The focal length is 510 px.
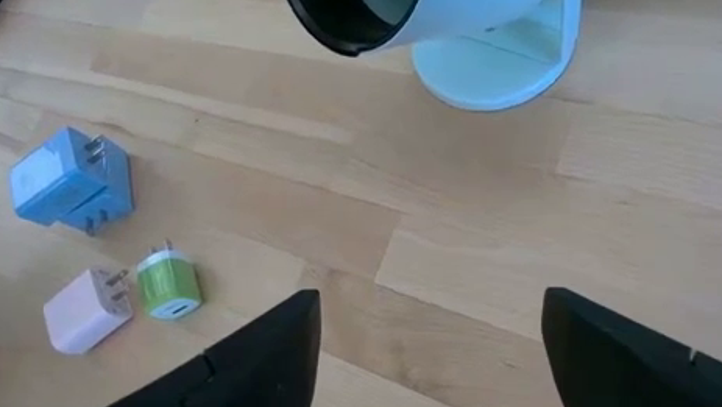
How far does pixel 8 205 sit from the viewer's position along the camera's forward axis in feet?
1.462

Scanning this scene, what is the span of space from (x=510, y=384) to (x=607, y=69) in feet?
0.631

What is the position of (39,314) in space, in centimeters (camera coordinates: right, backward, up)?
(-23.8, -38.6, -8.3)

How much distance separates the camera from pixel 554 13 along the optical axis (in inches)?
11.43

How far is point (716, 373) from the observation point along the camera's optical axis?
0.209 ft

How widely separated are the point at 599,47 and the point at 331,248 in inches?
8.11

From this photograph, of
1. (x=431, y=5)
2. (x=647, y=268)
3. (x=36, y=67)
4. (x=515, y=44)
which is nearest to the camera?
(x=431, y=5)

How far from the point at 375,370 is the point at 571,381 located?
0.201m

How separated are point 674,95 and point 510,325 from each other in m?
0.159

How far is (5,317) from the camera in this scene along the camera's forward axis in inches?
15.62

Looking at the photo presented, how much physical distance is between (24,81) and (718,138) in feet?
1.883

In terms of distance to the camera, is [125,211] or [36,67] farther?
[36,67]

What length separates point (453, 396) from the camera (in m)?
0.259

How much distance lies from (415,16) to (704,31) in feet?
0.662

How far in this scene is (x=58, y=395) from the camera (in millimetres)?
351

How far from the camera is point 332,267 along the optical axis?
31.3cm

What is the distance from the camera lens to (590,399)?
83mm

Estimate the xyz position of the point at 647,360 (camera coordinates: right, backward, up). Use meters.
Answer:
(0.041, -0.068, -0.022)

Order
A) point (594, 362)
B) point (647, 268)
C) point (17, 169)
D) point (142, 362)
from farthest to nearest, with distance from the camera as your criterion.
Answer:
point (17, 169) > point (142, 362) > point (647, 268) > point (594, 362)

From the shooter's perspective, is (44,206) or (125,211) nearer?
(44,206)

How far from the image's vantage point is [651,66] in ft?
0.944

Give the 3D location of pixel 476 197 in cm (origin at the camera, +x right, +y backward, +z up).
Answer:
(6.8, -29.6, 0.4)

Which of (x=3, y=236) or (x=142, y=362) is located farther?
(x=3, y=236)
